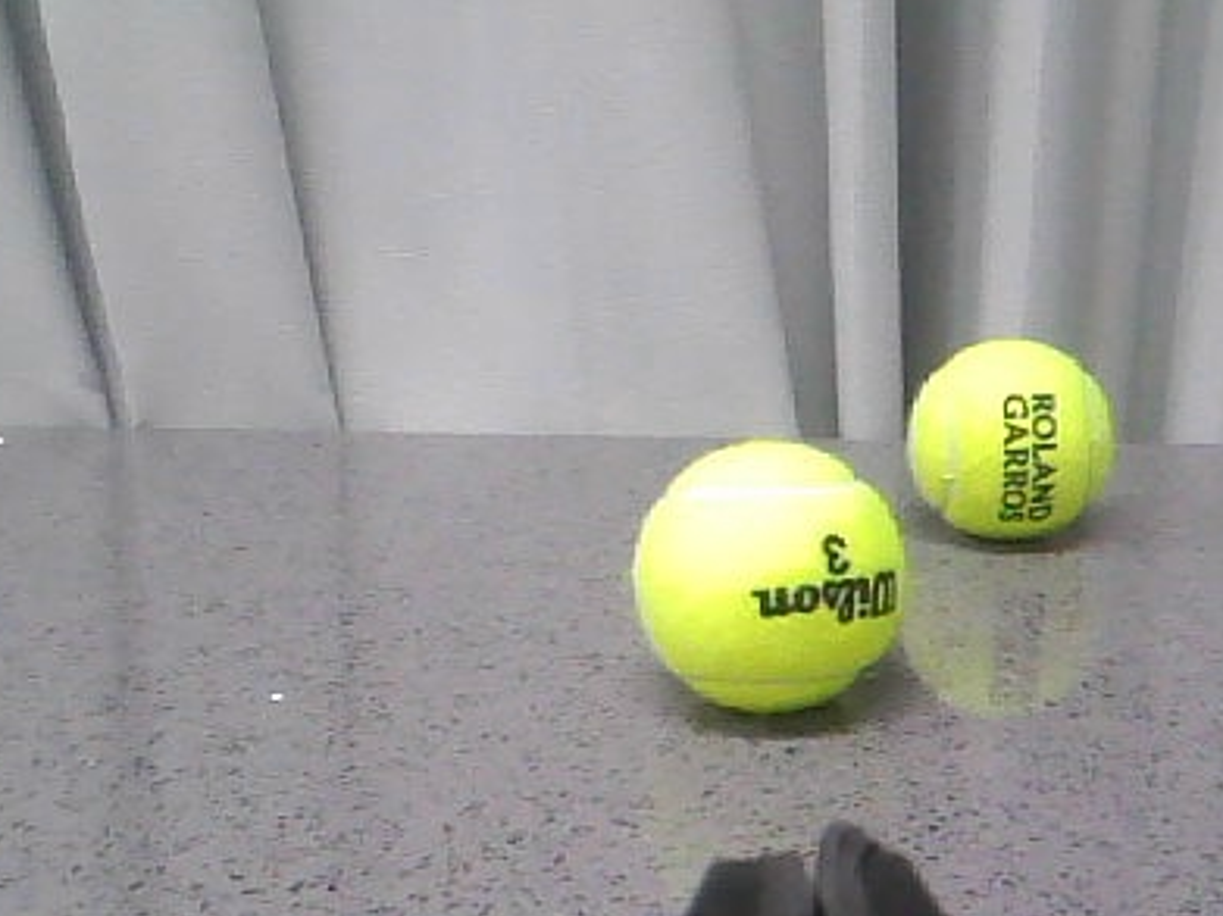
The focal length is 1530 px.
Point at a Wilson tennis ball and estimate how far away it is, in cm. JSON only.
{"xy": [764, 573], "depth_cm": 35.6}
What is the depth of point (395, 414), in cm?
66.0
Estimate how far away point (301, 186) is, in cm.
62.4
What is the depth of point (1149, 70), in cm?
60.6
